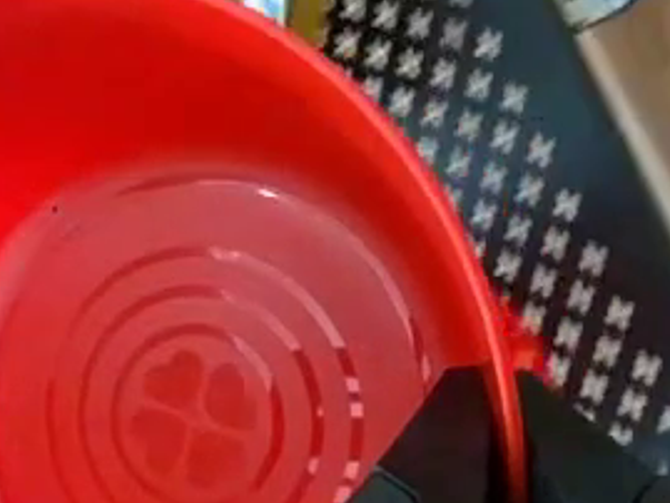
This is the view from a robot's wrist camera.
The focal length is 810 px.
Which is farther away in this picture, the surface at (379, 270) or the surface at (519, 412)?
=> The surface at (379, 270)
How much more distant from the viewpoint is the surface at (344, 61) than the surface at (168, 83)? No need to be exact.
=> 5 in
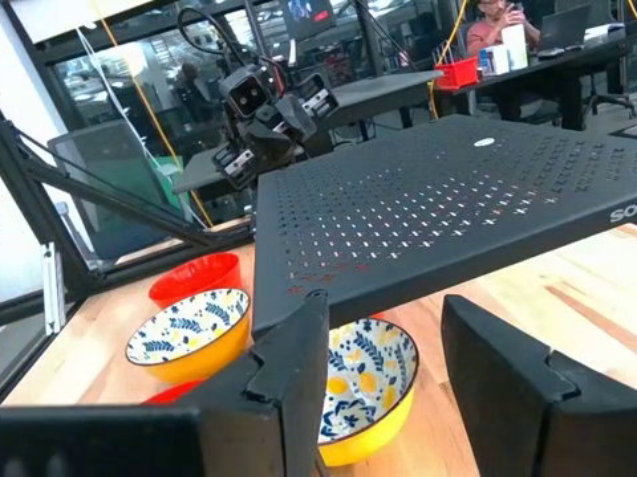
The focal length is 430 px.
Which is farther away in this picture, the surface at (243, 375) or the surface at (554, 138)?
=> The surface at (554, 138)
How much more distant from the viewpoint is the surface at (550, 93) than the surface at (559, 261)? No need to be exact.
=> 78 in
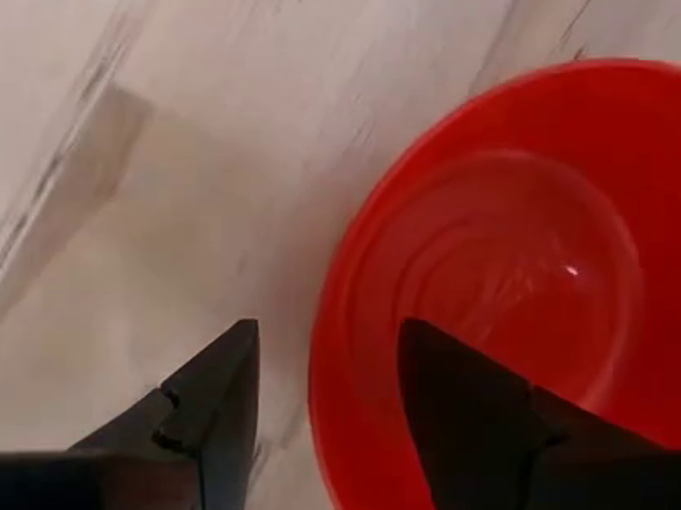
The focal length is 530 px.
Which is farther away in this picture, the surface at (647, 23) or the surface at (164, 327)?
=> The surface at (647, 23)
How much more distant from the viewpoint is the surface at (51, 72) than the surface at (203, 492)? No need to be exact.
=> 2 in
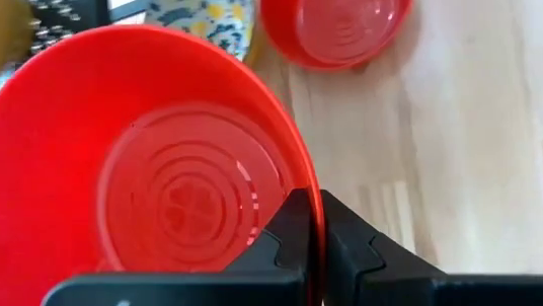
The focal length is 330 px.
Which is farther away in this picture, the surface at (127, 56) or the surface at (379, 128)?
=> The surface at (379, 128)
